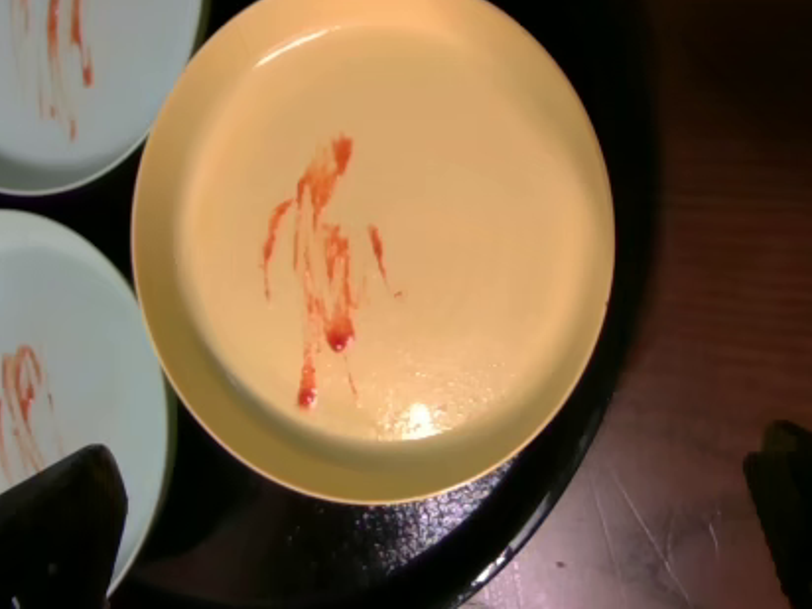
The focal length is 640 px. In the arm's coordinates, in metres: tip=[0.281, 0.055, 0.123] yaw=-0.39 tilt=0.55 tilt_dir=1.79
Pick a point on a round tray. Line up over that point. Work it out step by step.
Round tray: pixel (257, 546)
Going straight down, the gripper lands at: (544, 362)
Gap right in the picture ≈ -0.115 m
Gap up in the picture ≈ -0.081 m
Picture right, in the arm's axes = (cos(yaw), sin(yaw)) = (cos(-0.39), sin(-0.39)) = (0.925, -0.380)
Picture up, in the arm's axes = (-sin(yaw), cos(yaw)) = (0.380, 0.925)
Move = gap right × picture right + gap up × picture up = -0.115 × (0.925, -0.380) + (-0.081) × (0.380, 0.925) = (-0.137, -0.031) m
Goal = tip + move = (0.281, 0.055) + (-0.137, -0.031) = (0.144, 0.024) m
Length of the move = √((-0.137)² + (-0.031)²) = 0.140 m
Lined up to begin with (within 0.02 m)? 0.140 ≥ 0.02, so no
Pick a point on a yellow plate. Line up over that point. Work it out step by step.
Yellow plate: pixel (375, 211)
Going straight down, the gripper lands at: (544, 362)
Gap right in the picture ≈ -0.061 m
Gap up in the picture ≈ 0.051 m
Picture right, in the arm's axes = (cos(yaw), sin(yaw)) = (cos(-0.39), sin(-0.39)) = (0.925, -0.380)
Picture up, in the arm's axes = (-sin(yaw), cos(yaw)) = (0.380, 0.925)
Move = gap right × picture right + gap up × picture up = -0.061 × (0.925, -0.380) + 0.051 × (0.380, 0.925) = (-0.037, 0.070) m
Goal = tip + move = (0.281, 0.055) + (-0.037, 0.070) = (0.244, 0.125) m
Length of the move = √((-0.037)² + 0.070²) = 0.079 m
Lined up to begin with (within 0.02 m)? 0.079 ≥ 0.02, so no
